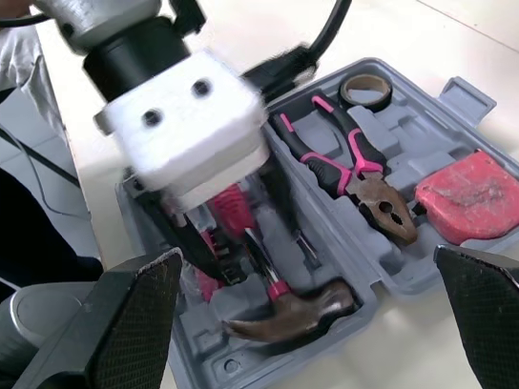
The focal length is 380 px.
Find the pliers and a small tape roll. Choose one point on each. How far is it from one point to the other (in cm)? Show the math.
Pliers: at (378, 200), depth ≈ 24.3 cm
Small tape roll: at (362, 83), depth ≈ 32.0 cm
Gap across the image ≈ 10.7 cm
Depth gap = 32.0 − 24.3 = 7.7 cm
Total distance = √(gap across the image² + depth gap²) = √(10.7² + 7.7²) = 13.2 cm
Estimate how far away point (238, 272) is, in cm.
24.2
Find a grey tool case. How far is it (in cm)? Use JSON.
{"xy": [423, 133], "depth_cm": 27.9}
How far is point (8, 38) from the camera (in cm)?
93.2
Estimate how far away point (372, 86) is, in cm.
31.8
